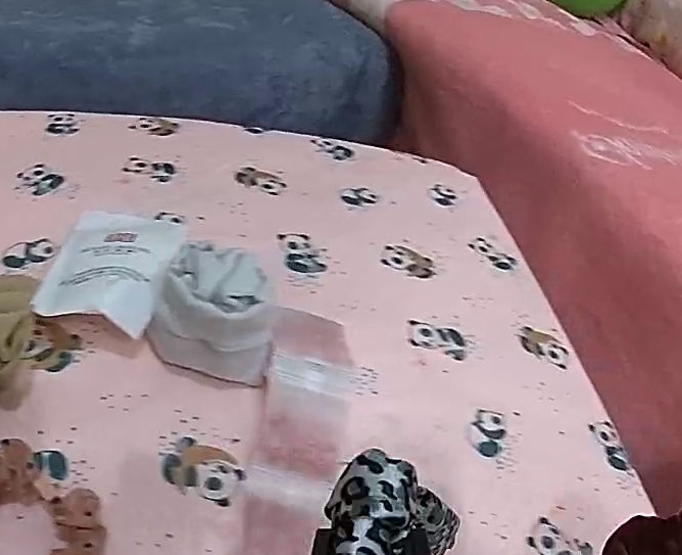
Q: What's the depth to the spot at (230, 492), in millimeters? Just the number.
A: 252
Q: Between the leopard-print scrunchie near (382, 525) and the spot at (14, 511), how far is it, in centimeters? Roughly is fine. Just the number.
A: 19
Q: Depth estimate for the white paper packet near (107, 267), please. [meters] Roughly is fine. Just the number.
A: 0.29
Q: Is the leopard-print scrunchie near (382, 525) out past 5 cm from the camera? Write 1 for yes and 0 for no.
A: 1
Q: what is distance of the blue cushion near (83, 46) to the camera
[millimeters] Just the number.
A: 572
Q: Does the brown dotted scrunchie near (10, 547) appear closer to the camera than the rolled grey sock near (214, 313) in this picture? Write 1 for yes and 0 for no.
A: 1
